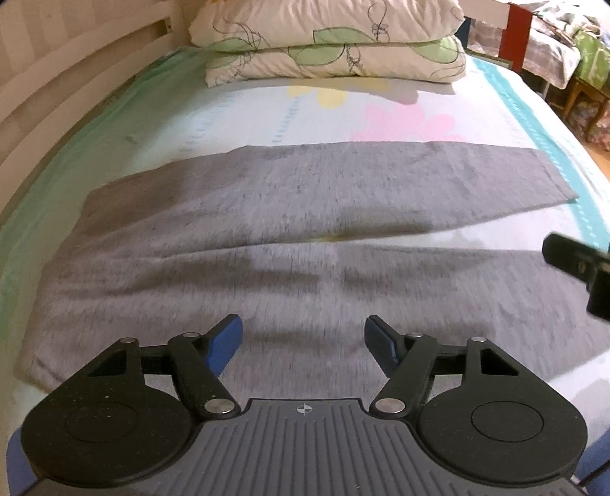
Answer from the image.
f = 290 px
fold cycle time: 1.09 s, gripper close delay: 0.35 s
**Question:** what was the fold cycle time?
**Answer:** 1.09 s

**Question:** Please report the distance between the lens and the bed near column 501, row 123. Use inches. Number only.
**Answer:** 18.5

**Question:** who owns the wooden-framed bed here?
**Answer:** I can't tell from the photo who owns the bed.

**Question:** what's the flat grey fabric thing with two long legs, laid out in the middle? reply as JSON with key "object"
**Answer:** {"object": "pants"}

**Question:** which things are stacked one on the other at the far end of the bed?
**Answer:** Two pillows with a leafy print are stacked one on top of the other.

